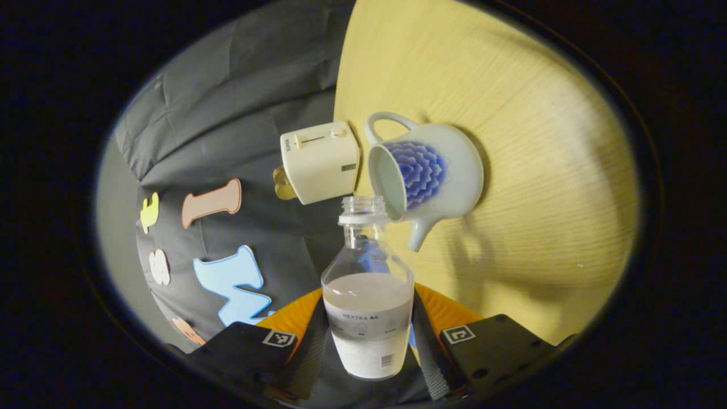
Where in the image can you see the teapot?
(431, 170)

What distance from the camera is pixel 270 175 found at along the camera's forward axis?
57.2cm

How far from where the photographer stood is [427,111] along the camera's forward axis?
146 mm

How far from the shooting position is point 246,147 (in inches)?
22.61

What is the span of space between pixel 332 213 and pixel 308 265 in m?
0.196

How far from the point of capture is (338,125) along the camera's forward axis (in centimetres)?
35.9

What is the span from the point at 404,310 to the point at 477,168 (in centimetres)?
11.7

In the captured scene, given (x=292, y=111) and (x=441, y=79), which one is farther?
(x=292, y=111)

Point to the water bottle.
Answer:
[367,295]

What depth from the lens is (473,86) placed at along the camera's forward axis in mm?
86

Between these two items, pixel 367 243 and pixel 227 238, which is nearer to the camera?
pixel 367 243

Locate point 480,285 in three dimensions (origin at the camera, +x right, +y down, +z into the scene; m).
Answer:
(0.122, 0.094, 0.146)

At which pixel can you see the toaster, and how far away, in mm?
[320, 161], 330 mm

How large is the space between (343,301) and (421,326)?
51 millimetres

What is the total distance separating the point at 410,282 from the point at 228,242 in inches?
24.36

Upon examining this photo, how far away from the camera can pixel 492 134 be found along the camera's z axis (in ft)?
0.315

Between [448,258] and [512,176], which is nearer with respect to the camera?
[512,176]

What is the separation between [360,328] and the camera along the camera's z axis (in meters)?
0.089

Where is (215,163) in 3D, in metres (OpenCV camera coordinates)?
(-0.629, -0.207, 0.551)

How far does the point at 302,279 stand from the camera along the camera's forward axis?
479 millimetres

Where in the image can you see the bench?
(539,187)
